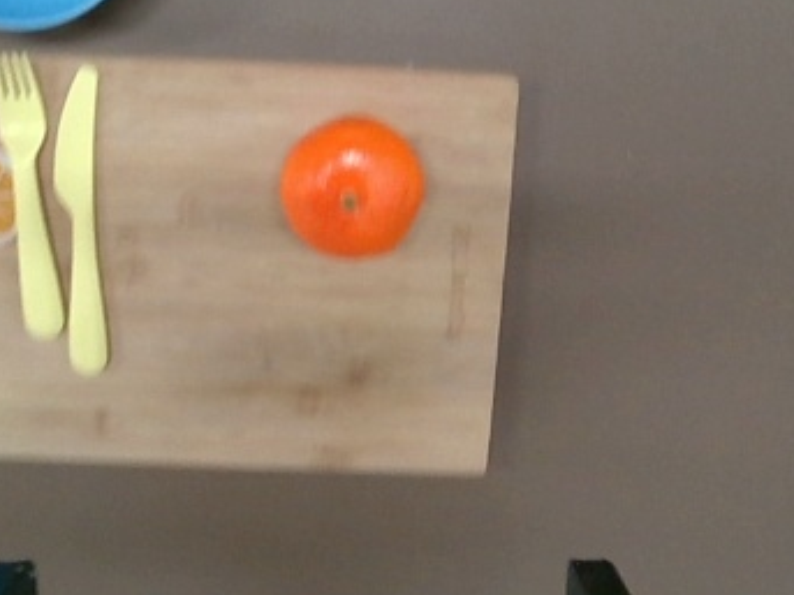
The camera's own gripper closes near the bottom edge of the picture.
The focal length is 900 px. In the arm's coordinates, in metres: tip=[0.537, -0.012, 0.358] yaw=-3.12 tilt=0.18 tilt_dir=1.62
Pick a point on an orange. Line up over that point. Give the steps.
Orange: at (350, 174)
Spot straight below the gripper: (337, 209)
Error right in the image ≈ 0.007 m
Error up in the image ≈ 0.016 m
Image right, in the arm's axes = (cos(yaw), sin(yaw)) = (cos(-3.12), sin(-3.12)) = (-1.000, -0.022)
Image up, in the arm's axes = (-sin(yaw), cos(yaw)) = (0.022, -1.000)
Move = error right × image right + error up × image up = 0.007 × (-1.000, -0.022) + 0.016 × (0.022, -1.000) = (-0.007, -0.016) m
Goal = tip + move = (0.537, -0.012) + (-0.007, -0.016) = (0.530, -0.028) m
Distance to move = √((-0.007)² + (-0.016)²) = 0.017 m
Already lined up (within 0.02 m)? 0.017 < 0.02, so yes
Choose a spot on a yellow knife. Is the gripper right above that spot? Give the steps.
Yellow knife: at (89, 348)
Spot straight below the gripper: (337, 209)
Error right in the image ≈ -0.146 m
Error up in the image ≈ -0.091 m
Image right, in the arm's axes = (cos(yaw), sin(yaw)) = (cos(-3.12), sin(-3.12)) = (-1.000, -0.022)
Image up, in the arm's axes = (-sin(yaw), cos(yaw)) = (0.022, -1.000)
Move = error right × image right + error up × image up = -0.146 × (-1.000, -0.022) + (-0.091) × (0.022, -1.000) = (0.144, 0.094) m
Goal = tip + move = (0.537, -0.012) + (0.144, 0.094) = (0.681, 0.082) m
Distance to move = √(0.144² + 0.094²) = 0.172 m
Lined up (within 0.02 m)? 0.172 ≥ 0.02, so no
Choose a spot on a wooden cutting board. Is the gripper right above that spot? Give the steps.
Wooden cutting board: at (269, 353)
Spot straight below the gripper: (337, 209)
Error right in the image ≈ -0.043 m
Error up in the image ≈ -0.098 m
Image right, in the arm's axes = (cos(yaw), sin(yaw)) = (cos(-3.12), sin(-3.12)) = (-1.000, -0.022)
Image up, in the arm's axes = (-sin(yaw), cos(yaw)) = (0.022, -1.000)
Move = error right × image right + error up × image up = -0.043 × (-1.000, -0.022) + (-0.098) × (0.022, -1.000) = (0.041, 0.099) m
Goal = tip + move = (0.537, -0.012) + (0.041, 0.099) = (0.578, 0.087) m
Distance to move = √(0.041² + 0.099²) = 0.107 m
Lined up (within 0.02 m)? 0.107 ≥ 0.02, so no
